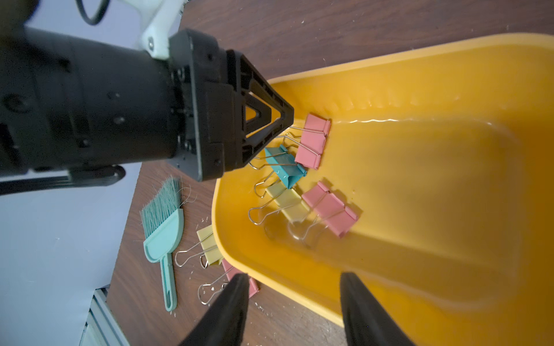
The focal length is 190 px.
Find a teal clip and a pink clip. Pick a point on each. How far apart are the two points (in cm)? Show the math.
Teal clip: at (286, 165), depth ≈ 22.2 cm
Pink clip: at (313, 141), depth ≈ 21.4 cm
Gap in the image plane ≈ 3.8 cm
Depth gap = 22.2 - 21.4 = 0.8 cm
Distance = √(gap in the image plane² + depth gap²) = √(3.8² + 0.8²) = 3.9 cm
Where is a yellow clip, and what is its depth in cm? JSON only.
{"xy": [287, 199], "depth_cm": 21.3}
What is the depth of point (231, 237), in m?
0.20
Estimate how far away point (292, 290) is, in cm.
13.3
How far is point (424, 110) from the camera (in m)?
0.17
